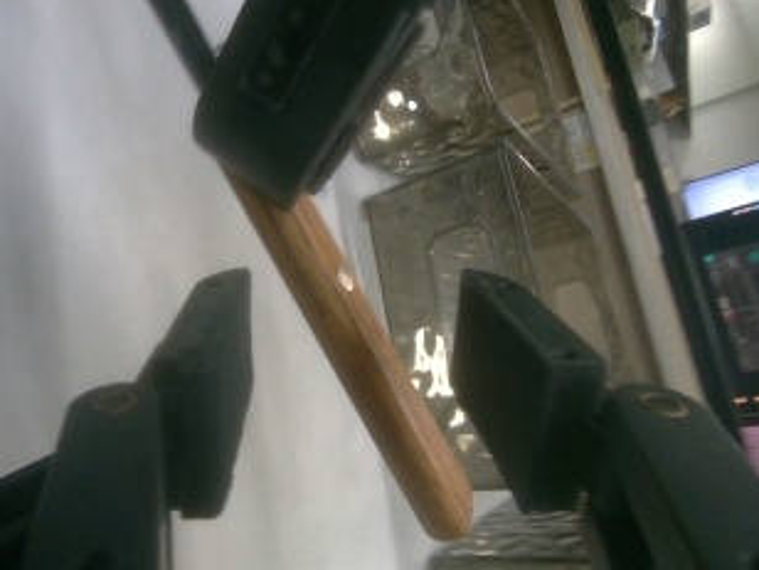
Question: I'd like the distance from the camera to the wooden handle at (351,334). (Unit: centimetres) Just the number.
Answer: 10.9

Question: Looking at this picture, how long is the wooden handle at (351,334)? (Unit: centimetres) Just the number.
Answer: 8.1

